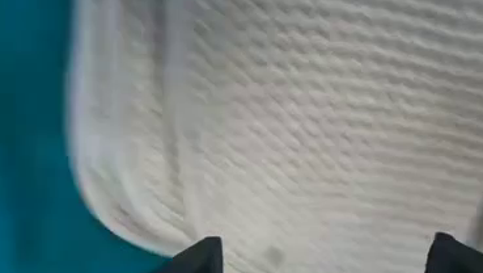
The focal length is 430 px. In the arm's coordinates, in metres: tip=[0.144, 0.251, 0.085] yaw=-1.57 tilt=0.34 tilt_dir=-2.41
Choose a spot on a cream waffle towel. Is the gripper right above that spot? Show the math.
Cream waffle towel: at (354, 118)
Going straight down, the gripper lands at: (273, 126)
Offset right in the image ≈ 0.033 m
Offset up in the image ≈ 0.000 m
Image right, in the arm's axes = (cos(yaw), sin(yaw)) = (cos(-1.57), sin(-1.57)) = (0.001, -1.000)
Image up, in the arm's axes = (-sin(yaw), cos(yaw)) = (1.000, 0.001)
Move = offset right · image right + offset up · image up = 0.033 · (0.001, -1.000) + 0.000 · (1.000, 0.001) = (0.000, -0.033) m
New position = tip + move = (0.144, 0.251) + (0.000, -0.033) = (0.144, 0.218) m
Distance to move = √(0.000² + (-0.033)²) = 0.033 m
Lined up (within 0.02 m)? 0.033 ≥ 0.02, so no
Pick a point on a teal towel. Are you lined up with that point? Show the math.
Teal towel: at (1, 143)
Going straight down, the gripper lands at: (273, 126)
Offset right in the image ≈ -0.103 m
Offset up in the image ≈ -0.003 m
Image right, in the arm's axes = (cos(yaw), sin(yaw)) = (cos(-1.57), sin(-1.57)) = (0.001, -1.000)
Image up, in the arm's axes = (-sin(yaw), cos(yaw)) = (1.000, 0.001)
Move = offset right · image right + offset up · image up = -0.103 · (0.001, -1.000) + (-0.003) · (1.000, 0.001) = (-0.003, 0.103) m
New position = tip + move = (0.144, 0.251) + (-0.003, 0.103) = (0.141, 0.354) m
Distance to move = √((-0.003)² + 0.103²) = 0.103 m
Lined up (within 0.02 m)? 0.103 ≥ 0.02, so no
